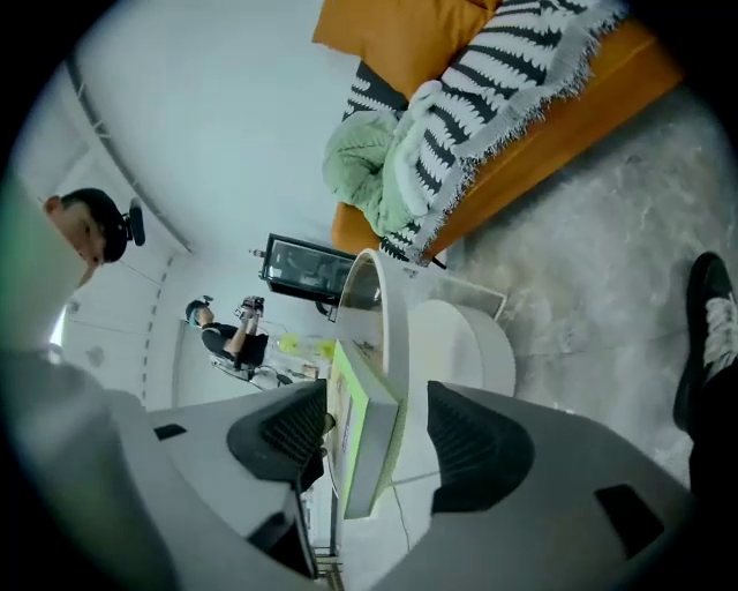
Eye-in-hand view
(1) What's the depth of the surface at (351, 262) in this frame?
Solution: 143.8 cm.
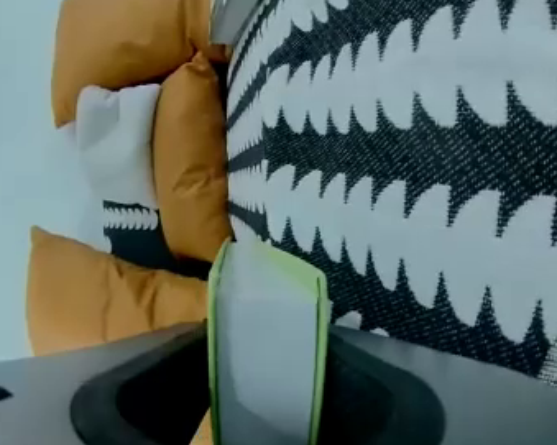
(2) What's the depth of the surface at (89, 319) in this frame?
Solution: 33.6 cm.
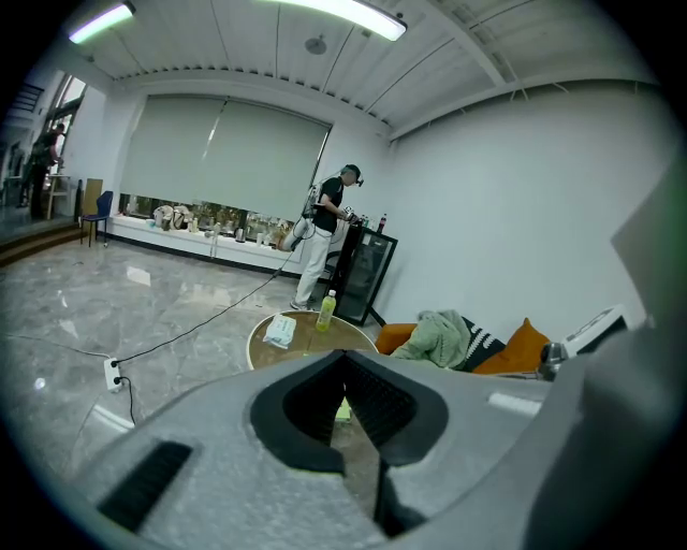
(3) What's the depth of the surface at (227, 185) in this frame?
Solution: 189.2 cm.
